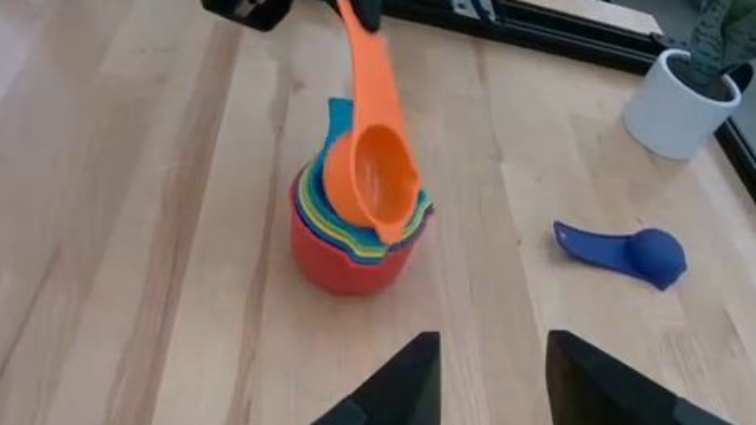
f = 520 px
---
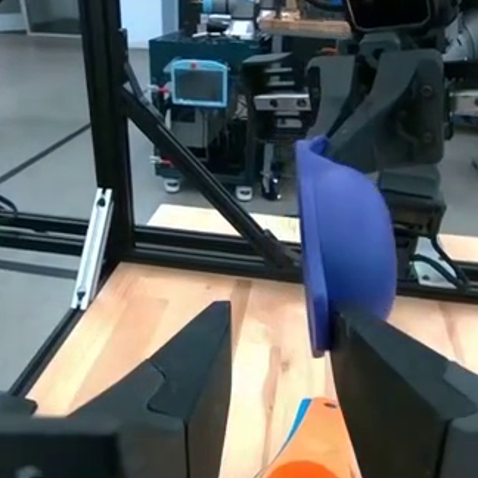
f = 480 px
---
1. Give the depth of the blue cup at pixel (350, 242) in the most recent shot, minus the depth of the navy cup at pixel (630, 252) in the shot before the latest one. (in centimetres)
-32.3 cm
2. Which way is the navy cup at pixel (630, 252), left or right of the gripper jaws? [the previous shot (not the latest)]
right
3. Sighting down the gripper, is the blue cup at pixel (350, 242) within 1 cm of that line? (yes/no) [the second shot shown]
no
